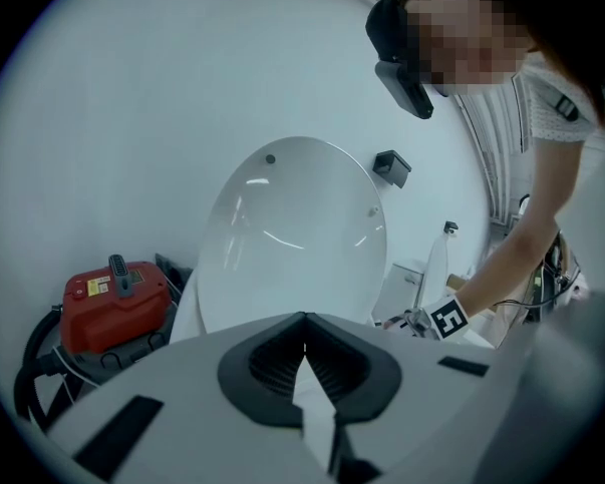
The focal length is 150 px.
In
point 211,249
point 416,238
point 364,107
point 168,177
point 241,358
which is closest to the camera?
point 241,358

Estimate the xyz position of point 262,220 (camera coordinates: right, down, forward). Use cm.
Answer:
(-6.1, -3.2, 22.4)

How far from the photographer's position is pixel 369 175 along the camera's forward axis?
68.5 centimetres

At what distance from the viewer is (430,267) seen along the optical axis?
58.3 centimetres

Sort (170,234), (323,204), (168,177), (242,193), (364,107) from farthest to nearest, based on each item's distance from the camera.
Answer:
(364,107) → (170,234) → (168,177) → (323,204) → (242,193)

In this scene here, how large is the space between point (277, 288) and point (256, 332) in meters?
0.17

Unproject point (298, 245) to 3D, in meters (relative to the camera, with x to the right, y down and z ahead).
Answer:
(-0.007, 0.005, 0.261)

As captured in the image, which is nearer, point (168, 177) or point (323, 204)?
point (323, 204)

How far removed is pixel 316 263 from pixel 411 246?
1.02 metres

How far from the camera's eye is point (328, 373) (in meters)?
0.07

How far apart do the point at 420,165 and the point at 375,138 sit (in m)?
0.47

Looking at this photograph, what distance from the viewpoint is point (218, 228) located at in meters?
0.19

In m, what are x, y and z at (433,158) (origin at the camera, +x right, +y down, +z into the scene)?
(1.010, -0.638, 0.860)

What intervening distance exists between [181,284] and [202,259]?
1.145 ft

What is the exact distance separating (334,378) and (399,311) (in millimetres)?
771

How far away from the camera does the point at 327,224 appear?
0.29m

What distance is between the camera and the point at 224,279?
195 millimetres

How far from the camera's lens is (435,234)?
109.5 centimetres

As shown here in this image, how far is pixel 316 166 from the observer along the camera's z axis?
0.26m

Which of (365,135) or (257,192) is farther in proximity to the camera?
(365,135)

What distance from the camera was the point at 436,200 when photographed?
3.227 feet

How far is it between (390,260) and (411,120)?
93.8cm

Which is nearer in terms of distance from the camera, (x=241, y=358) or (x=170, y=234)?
(x=241, y=358)
